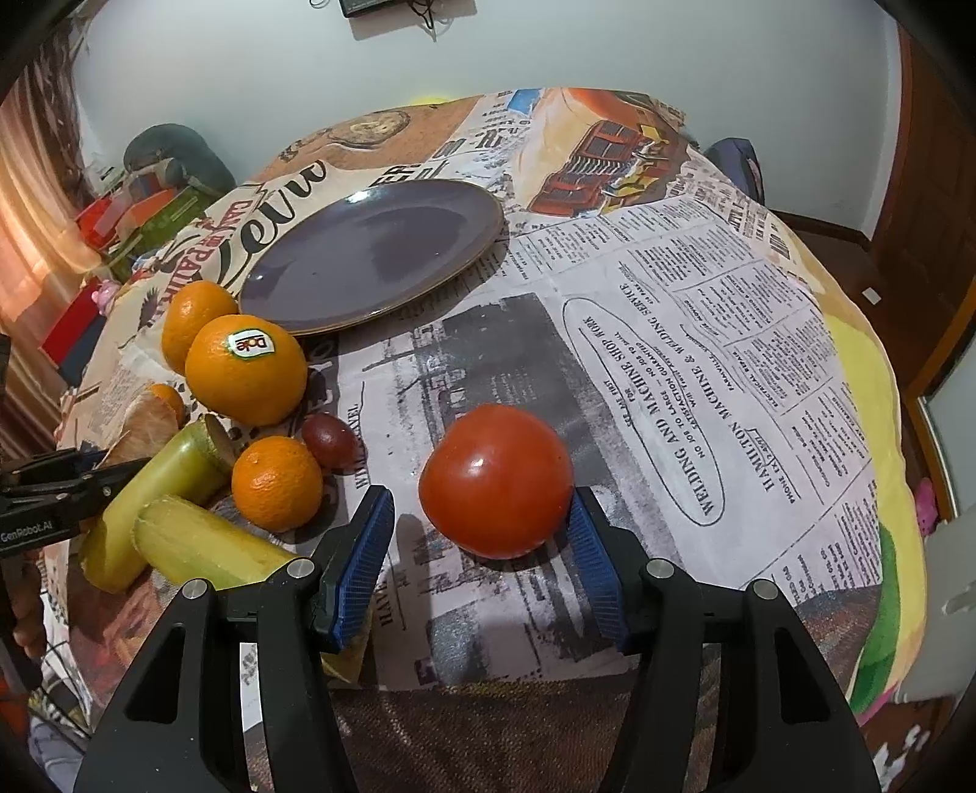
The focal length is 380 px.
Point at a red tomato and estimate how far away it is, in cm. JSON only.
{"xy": [496, 485], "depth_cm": 9.6}
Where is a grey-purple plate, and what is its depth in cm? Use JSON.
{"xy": [377, 249], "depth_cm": 24.9}
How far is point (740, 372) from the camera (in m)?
0.14
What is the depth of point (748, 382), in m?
0.14
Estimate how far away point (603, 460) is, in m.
0.14
